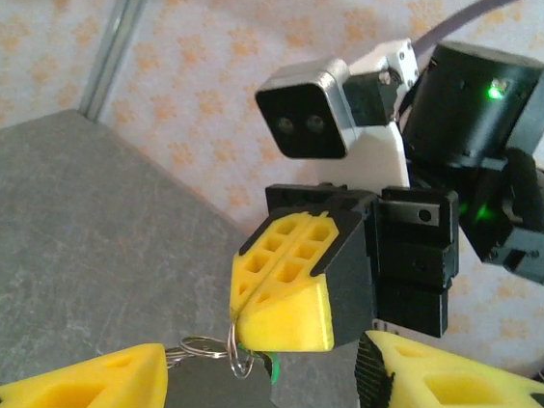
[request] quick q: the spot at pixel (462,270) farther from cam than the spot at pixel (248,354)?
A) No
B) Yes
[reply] B
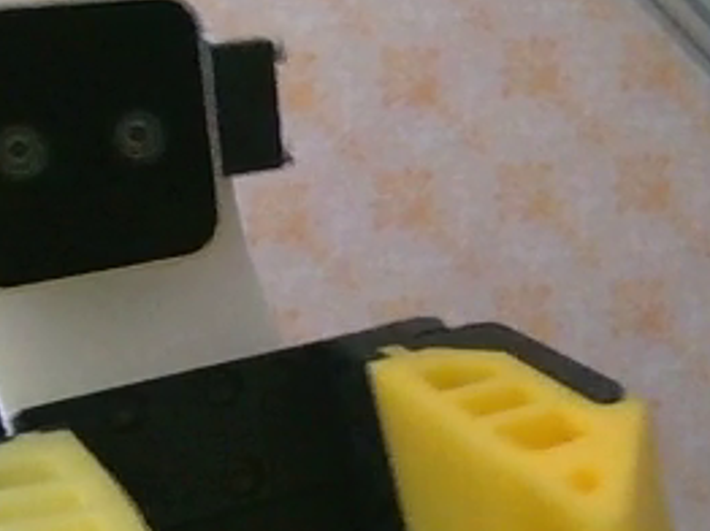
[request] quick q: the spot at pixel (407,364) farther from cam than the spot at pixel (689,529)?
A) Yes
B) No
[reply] B
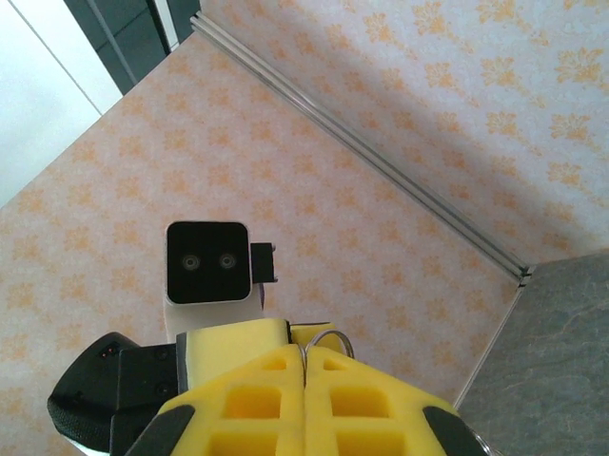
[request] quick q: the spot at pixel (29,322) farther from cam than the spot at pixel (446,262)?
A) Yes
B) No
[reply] B
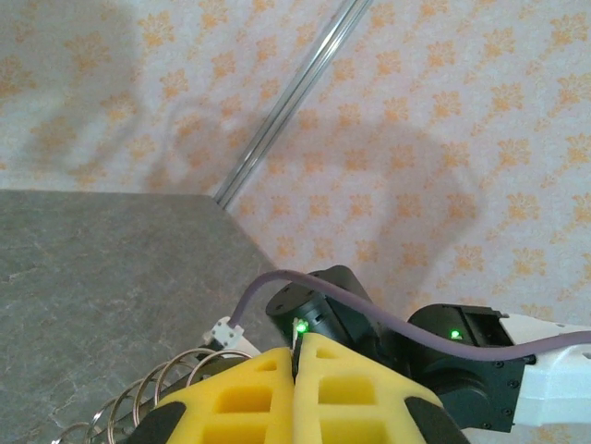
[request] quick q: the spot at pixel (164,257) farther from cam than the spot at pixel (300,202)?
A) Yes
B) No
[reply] B
